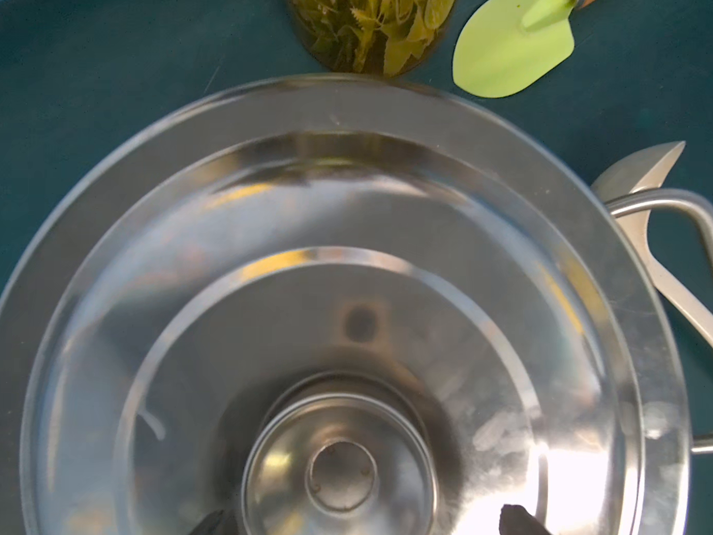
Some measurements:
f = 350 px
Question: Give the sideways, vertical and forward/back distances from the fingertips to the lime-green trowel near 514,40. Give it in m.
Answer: Right: 0.12 m, up: 0.14 m, forward: 0.29 m

